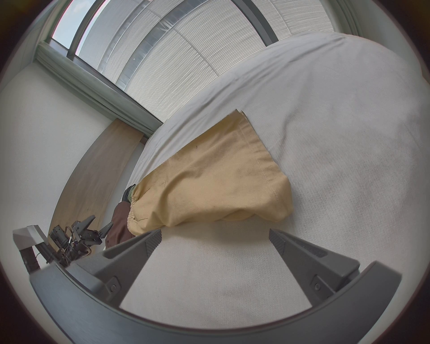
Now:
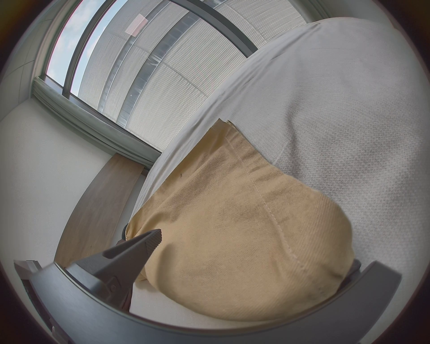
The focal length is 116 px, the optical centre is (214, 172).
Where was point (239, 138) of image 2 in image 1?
[249, 128]
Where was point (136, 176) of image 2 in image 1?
[135, 143]
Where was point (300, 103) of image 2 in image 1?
[297, 115]
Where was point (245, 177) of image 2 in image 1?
[252, 154]
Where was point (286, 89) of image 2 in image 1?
[291, 99]
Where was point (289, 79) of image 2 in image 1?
[296, 91]
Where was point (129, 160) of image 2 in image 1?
[129, 127]
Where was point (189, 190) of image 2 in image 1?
[211, 158]
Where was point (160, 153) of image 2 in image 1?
[162, 123]
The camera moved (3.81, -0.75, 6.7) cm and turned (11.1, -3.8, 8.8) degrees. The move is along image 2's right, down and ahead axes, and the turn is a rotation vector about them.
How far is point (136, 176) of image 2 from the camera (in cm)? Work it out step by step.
Match in image 1: (135, 143)
Lens distortion: too large to triangulate
Estimated depth ≈ 112.6 cm
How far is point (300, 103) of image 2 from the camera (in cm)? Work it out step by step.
Match in image 1: (297, 115)
Lens distortion: too large to triangulate
Estimated depth ≈ 10.3 cm
